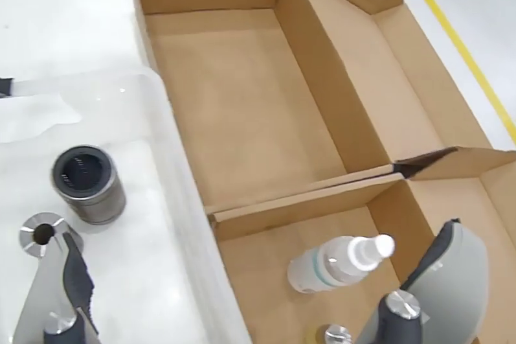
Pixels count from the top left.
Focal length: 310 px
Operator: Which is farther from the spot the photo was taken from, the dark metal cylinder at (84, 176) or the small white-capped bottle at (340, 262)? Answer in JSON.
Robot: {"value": "dark metal cylinder"}
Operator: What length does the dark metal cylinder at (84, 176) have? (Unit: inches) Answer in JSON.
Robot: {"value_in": 2.9}
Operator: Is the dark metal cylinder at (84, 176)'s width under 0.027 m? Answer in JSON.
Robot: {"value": false}
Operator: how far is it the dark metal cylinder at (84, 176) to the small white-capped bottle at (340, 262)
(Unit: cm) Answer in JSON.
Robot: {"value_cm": 22.8}
